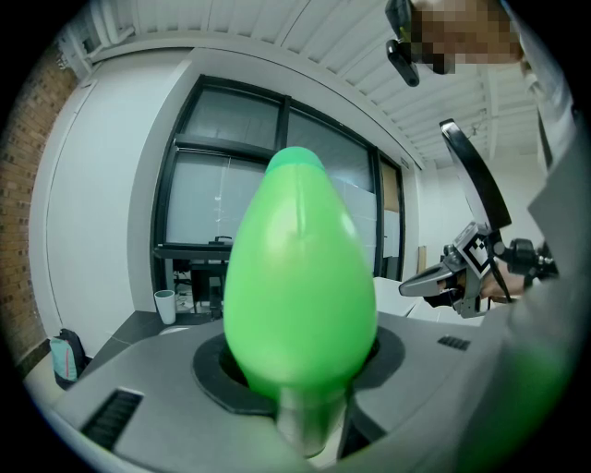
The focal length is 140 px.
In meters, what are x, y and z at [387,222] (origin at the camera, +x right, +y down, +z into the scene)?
(1.511, -0.204, 2.108)

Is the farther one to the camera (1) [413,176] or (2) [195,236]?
(1) [413,176]

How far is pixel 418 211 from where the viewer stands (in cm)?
210.5

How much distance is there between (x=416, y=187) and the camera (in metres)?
2.111

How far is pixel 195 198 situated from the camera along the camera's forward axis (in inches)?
35.44

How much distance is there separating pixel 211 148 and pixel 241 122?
0.461 metres

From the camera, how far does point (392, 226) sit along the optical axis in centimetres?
221.1

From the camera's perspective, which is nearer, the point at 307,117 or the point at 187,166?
the point at 187,166

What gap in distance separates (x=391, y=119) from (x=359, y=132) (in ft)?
2.014

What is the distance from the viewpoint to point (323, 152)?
4.931 ft

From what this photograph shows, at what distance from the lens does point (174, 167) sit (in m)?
0.788

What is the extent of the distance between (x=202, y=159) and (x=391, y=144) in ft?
8.539

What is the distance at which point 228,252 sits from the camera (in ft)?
3.144

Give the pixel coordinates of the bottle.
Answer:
(299, 286)

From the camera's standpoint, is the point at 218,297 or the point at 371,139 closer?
the point at 218,297

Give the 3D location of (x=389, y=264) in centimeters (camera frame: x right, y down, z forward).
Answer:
(164.9, 54.7, 222.0)

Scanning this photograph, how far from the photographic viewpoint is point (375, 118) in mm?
1390

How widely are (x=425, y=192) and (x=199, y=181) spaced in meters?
3.859
